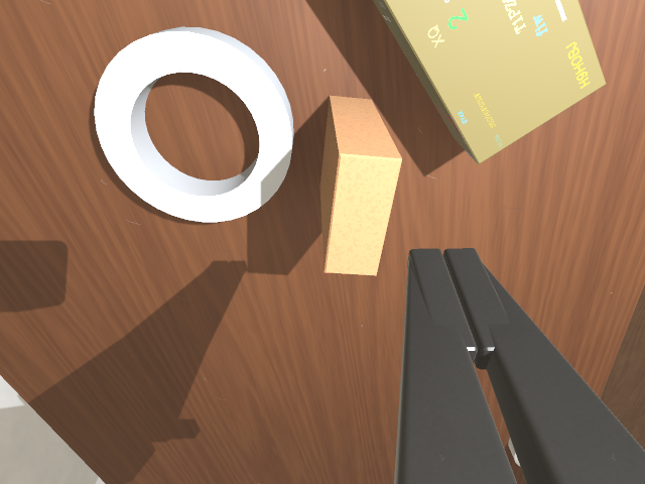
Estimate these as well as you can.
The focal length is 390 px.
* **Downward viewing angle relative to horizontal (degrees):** 56 deg
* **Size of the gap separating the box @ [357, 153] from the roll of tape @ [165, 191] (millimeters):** 21 mm
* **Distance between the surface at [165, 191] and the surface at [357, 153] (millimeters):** 147 mm
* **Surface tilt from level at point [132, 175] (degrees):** 0 deg
